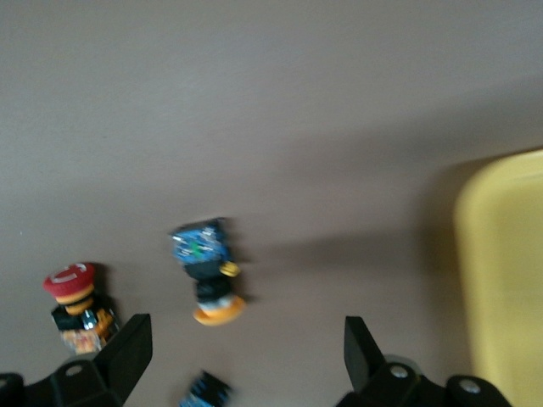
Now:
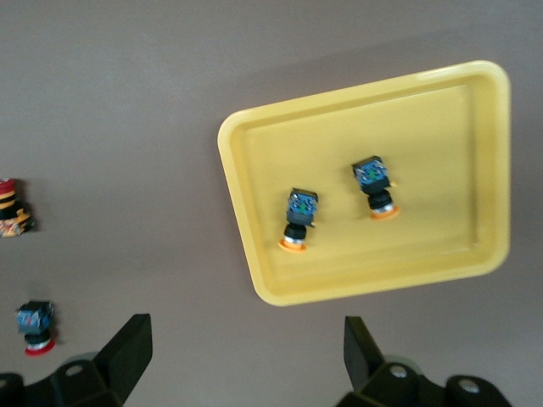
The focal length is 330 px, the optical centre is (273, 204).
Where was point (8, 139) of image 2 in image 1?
[84, 202]
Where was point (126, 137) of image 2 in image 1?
[274, 197]
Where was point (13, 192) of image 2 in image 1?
[90, 286]
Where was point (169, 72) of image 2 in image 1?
[361, 82]
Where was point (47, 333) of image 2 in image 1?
out of view
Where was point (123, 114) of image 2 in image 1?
[271, 157]
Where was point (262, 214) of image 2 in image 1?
[507, 325]
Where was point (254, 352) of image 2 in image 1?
out of view
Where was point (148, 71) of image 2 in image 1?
[322, 83]
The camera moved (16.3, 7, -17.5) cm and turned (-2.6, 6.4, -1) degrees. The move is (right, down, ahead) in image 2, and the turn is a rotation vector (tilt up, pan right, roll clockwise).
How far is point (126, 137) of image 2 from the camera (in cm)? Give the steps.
Match in image 1: (274, 197)
Lens distortion: small
Corrected for the turn = (274, 197) rotated by (2.6, -6.4, 1) degrees = (237, 182)
Shift in x = 237 - 126 = 111 px
Pixels from centre = 237 - 273 = -36 px
Depth = (focal length × move right - pixels from centre × move ahead) / shift = (330 × 16.3 - (-36) × (-17.5)) / 111 = (5379 - 630) / 111 = 4749 / 111 = 42.8 cm
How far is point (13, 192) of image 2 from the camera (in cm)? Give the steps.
Match in image 1: (90, 286)
Lens distortion: small
Corrected for the turn = (90, 286) rotated by (2.6, -6.4, 1) degrees = (39, 272)
Shift in y = 272 - 192 = 80 px
Pixels from centre = 272 - 204 = 68 px
Depth = (focal length × move down - pixels from centre × move ahead) / shift = (330 × 7 - 68 × (-17.5)) / 80 = (2310 - (-1190)) / 80 = 3500 / 80 = 43.8 cm
